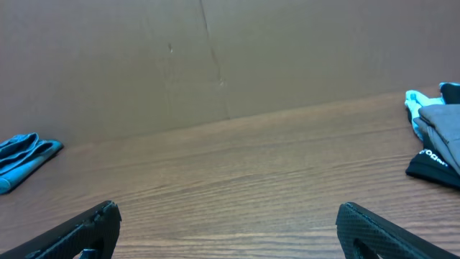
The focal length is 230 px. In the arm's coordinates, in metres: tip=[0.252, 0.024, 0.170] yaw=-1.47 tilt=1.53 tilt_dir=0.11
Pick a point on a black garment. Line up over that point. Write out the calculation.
Black garment: at (428, 168)
Going straight down, the gripper lands: below the picture
Error right in the picture: about 0.228 m
Error up in the picture: about 0.176 m
Picture right, in the arm's axes = (cos(yaw), sin(yaw)) = (cos(-1.47), sin(-1.47)) = (0.101, -0.995)
Picture up, in the arm's axes = (-sin(yaw), cos(yaw)) = (0.995, 0.101)
Move = error right * picture right + error up * picture up = 0.228 * (0.101, -0.995) + 0.176 * (0.995, 0.101) = (0.198, -0.209) m
Target = tip + move = (0.252, 0.024) + (0.198, -0.209) = (0.450, -0.185) m
Length of the move = sqrt(0.198^2 + (-0.209)^2) = 0.288 m
Lined up already (within 0.02 m)? 0.288 >= 0.02, so no
